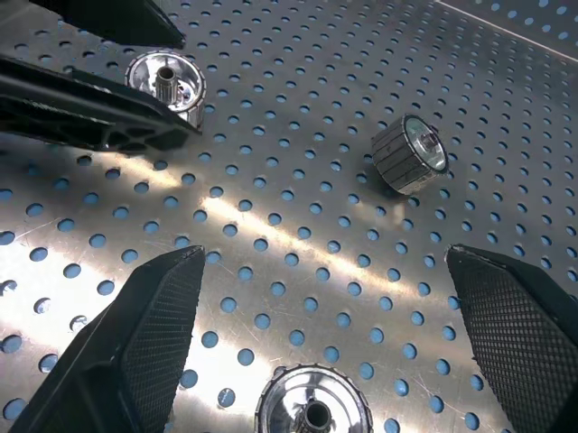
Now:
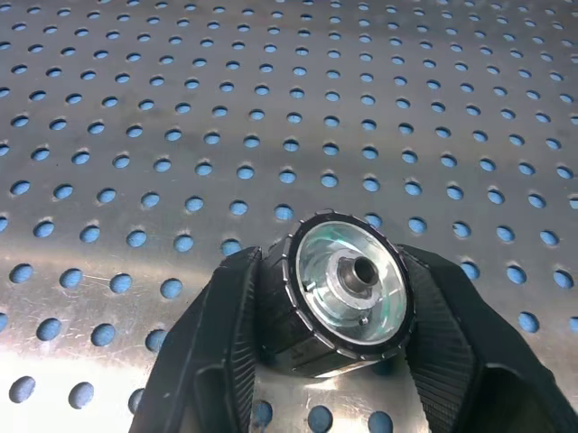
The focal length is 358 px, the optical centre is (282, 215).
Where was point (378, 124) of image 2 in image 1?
[446, 103]
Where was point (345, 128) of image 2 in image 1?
[426, 97]
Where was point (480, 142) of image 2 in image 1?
[504, 135]
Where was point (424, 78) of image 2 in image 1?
[482, 89]
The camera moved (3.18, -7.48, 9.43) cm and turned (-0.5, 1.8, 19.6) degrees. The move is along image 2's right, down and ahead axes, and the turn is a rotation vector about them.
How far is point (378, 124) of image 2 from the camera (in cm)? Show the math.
Same point in image 1: (446, 103)
Lens distortion: small
With the camera's turn undone = (446, 103) rotated by (0.5, -1.8, -19.6) degrees = (386, 55)
Parallax in y = 55 − 124 = -69 px
Pixels from centre = 55 − 215 = -160 px
Depth = (focal length × move down − pixels from centre × move ahead) ÷ parallax = (358 × (-7.48) − (-160) × 9.43) ÷ (-69) = (-2677.84 − (-1508.8)) ÷ (-69) = -1169.04 ÷ (-69) = 16.9 cm
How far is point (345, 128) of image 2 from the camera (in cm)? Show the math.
Same point in image 1: (426, 97)
Lens distortion: small
With the camera's turn undone = (426, 97) rotated by (0.5, -1.8, -19.6) degrees = (366, 55)
Parallax in y = 55 − 128 = -73 px
Pixels from centre = 55 − 215 = -160 px
Depth = (focal length × move down − pixels from centre × move ahead) ÷ parallax = (358 × (-7.48) − (-160) × 9.43) ÷ (-73) = (-2677.84 − (-1508.8)) ÷ (-73) = -1169.04 ÷ (-73) = 16.0 cm
